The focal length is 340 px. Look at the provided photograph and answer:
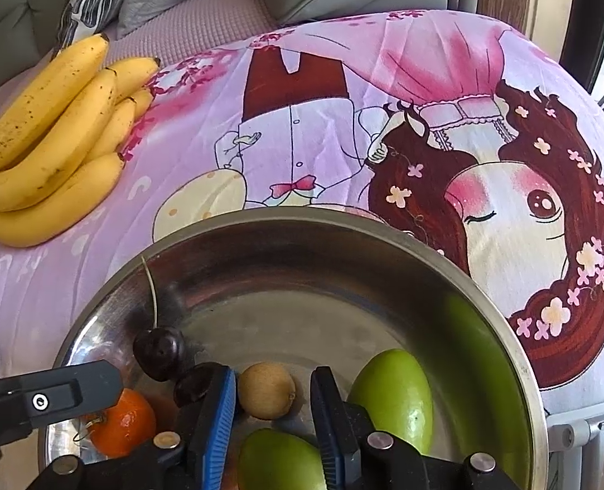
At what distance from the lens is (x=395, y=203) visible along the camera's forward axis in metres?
0.176

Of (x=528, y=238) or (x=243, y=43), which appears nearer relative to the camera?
(x=528, y=238)

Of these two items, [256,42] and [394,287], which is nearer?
[394,287]

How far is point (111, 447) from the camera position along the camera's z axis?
0.390 feet

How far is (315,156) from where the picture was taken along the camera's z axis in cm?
20.7

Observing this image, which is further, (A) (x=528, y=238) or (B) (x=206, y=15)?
(B) (x=206, y=15)

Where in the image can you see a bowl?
[475,283]

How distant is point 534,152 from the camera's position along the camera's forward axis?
17.5cm

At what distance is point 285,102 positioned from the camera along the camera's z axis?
0.242m

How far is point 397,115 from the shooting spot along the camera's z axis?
213 mm

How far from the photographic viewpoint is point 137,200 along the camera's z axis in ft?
0.731

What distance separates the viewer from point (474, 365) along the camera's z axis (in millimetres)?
122

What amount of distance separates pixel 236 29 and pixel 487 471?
0.444 meters

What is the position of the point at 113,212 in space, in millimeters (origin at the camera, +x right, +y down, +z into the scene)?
(-135, -26, 221)

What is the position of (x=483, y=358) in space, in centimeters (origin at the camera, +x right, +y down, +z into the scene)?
(7.4, 4.3, 11.8)

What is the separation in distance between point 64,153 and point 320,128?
0.187 metres

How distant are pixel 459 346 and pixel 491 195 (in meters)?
0.088

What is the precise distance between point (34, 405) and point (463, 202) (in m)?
0.207
